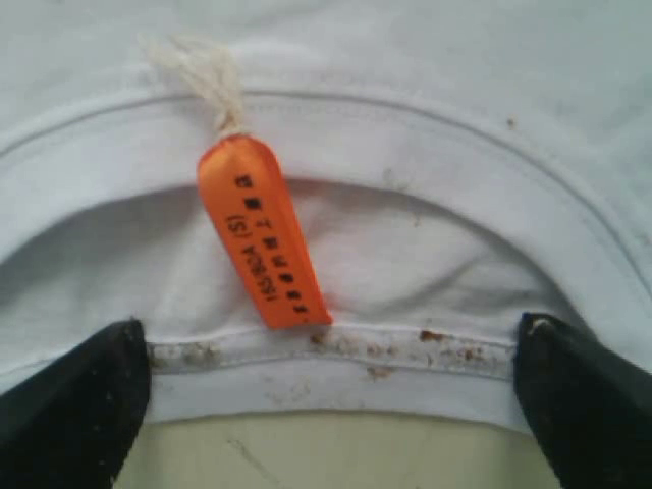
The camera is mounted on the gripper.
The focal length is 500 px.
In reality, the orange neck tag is 1.5 centimetres wide.
